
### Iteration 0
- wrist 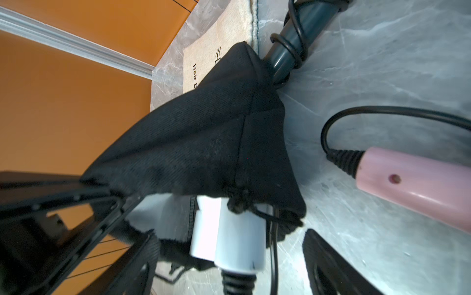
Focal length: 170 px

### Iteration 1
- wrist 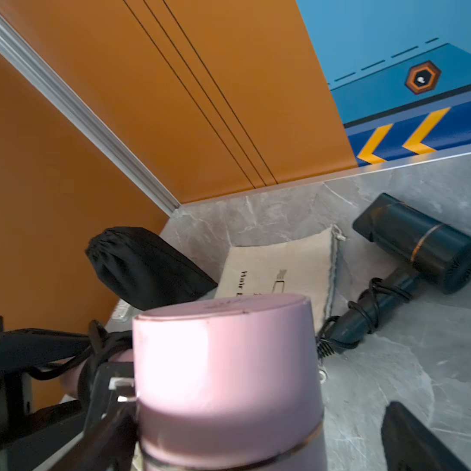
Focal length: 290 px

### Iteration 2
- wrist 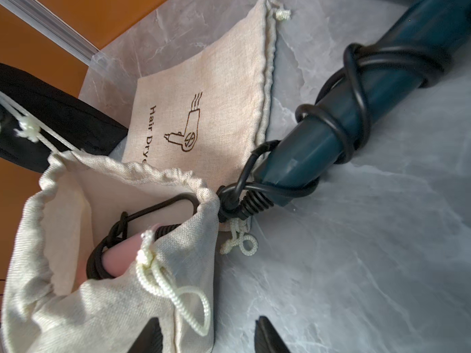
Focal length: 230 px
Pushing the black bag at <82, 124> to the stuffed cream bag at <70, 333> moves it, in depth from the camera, closer
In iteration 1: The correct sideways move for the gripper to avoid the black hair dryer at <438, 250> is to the left.
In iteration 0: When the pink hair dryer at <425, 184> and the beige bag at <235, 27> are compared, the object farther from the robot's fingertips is the beige bag.
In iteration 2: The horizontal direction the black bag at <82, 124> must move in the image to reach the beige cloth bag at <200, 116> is right.
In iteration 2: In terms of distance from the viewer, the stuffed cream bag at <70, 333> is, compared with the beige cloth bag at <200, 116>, closer.
